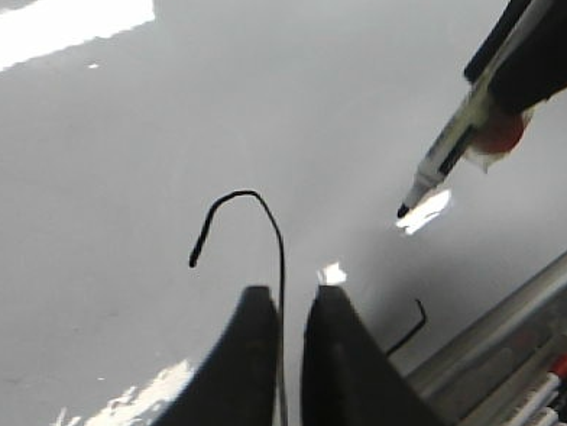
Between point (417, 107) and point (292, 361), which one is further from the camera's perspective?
point (417, 107)

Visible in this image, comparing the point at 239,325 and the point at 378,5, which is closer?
the point at 239,325

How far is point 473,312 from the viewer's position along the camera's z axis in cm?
48.5

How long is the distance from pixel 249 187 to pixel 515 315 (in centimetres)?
21.0

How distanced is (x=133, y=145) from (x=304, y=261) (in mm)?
121

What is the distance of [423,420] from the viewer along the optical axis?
0.260ft

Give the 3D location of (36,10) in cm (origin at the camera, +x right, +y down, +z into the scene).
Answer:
(-13.7, -11.2, 39.1)

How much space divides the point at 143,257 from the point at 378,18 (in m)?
0.266

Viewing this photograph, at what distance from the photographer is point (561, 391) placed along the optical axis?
0.644 metres

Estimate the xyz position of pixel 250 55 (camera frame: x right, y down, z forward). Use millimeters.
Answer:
(-21, -102, 457)

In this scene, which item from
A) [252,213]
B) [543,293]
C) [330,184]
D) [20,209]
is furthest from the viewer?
[543,293]

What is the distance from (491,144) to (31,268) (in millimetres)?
227

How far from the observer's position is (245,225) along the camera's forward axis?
0.418 m

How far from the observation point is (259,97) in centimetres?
45.0

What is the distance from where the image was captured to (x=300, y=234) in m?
0.435

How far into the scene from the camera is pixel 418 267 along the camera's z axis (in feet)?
1.552

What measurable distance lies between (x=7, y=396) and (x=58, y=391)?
2.2 centimetres

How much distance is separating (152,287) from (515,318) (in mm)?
256

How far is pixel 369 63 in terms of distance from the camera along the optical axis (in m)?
0.508

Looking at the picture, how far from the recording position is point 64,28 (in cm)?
39.6

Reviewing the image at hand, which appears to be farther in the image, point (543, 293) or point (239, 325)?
point (543, 293)

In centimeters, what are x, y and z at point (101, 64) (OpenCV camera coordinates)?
(-10.3, -8.4, 40.1)

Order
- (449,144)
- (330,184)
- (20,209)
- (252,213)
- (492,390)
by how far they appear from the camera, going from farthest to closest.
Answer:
(492,390) → (330,184) → (252,213) → (20,209) → (449,144)
